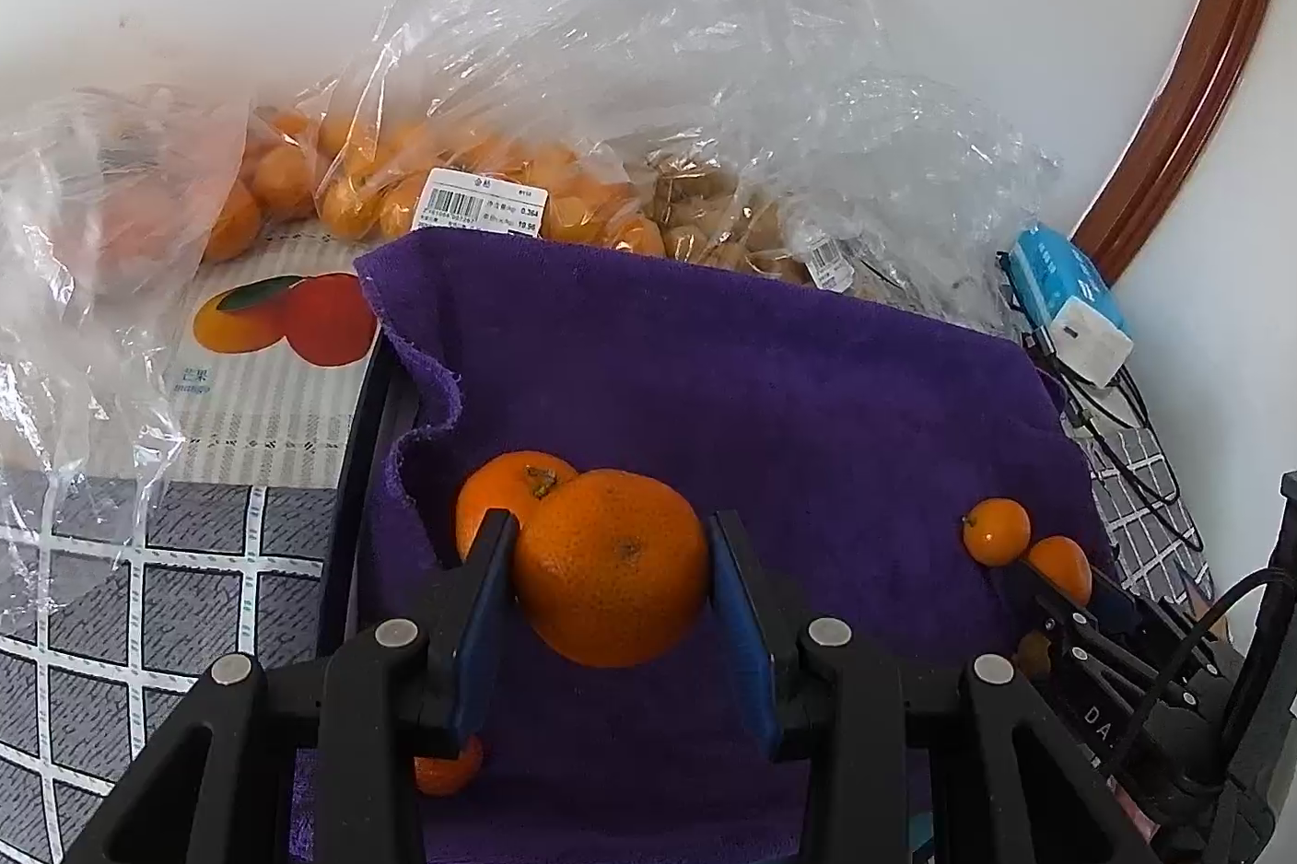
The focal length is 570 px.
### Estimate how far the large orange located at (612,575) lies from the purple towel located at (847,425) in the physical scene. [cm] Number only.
18

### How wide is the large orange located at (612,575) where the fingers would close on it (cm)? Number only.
4

